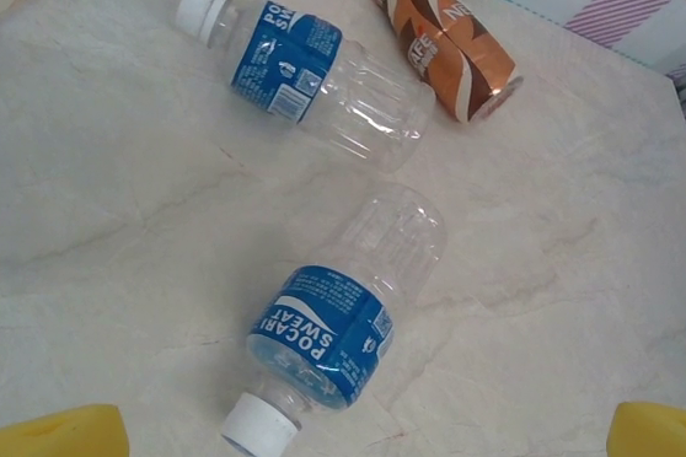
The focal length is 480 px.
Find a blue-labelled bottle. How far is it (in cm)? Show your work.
Location: (319, 340)
Opposite edges: (280, 291), (382, 356)
Size in the image = √((382 − 280)² + (356 − 291)²) = 121 px
Real size ≈ 5.9 cm
Distance = focal length × real size / size in the image = 480 × 5.9 / 121 = 23.4 cm
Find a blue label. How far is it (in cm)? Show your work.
Location: (287, 62)
Opposite edges: (265, 110), (308, 14)
Size in the image = √((308 − 265)² + (110 − 14)²) = 105 px
Real size ≈ 5.9 cm
Distance = focal length × real size / size in the image = 480 × 5.9 / 105 = 27.0 cm
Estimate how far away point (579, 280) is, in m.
0.417
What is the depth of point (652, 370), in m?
0.425
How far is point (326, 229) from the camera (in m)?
0.312
